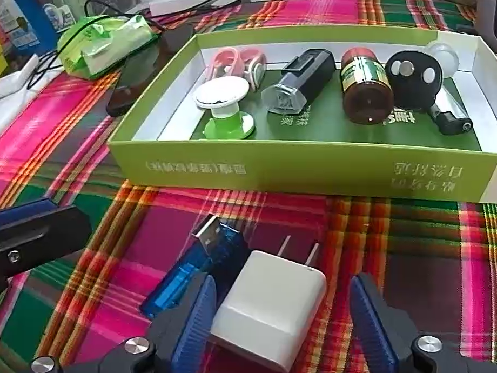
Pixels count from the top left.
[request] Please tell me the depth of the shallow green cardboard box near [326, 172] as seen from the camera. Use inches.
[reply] 6.1 in
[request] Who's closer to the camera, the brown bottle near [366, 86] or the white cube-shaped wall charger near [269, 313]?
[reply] the white cube-shaped wall charger
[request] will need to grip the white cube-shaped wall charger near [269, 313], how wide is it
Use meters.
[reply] 0.033 m
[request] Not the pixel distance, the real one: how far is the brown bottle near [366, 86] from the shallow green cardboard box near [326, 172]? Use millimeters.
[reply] 65 mm
